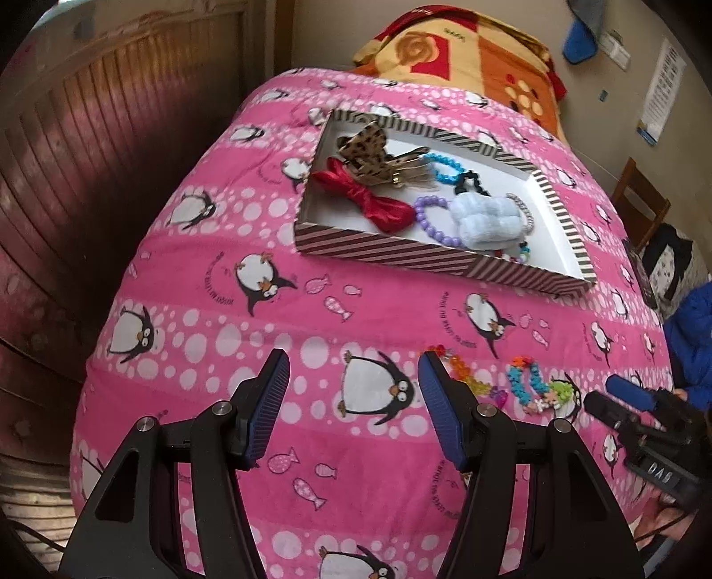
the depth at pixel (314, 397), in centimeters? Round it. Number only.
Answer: 17
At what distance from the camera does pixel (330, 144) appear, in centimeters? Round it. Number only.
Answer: 30
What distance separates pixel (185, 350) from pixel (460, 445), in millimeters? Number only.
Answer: 180
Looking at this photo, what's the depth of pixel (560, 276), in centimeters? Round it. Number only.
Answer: 21
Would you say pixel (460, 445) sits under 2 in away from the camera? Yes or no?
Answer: No.
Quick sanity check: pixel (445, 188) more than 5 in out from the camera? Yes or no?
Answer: Yes.
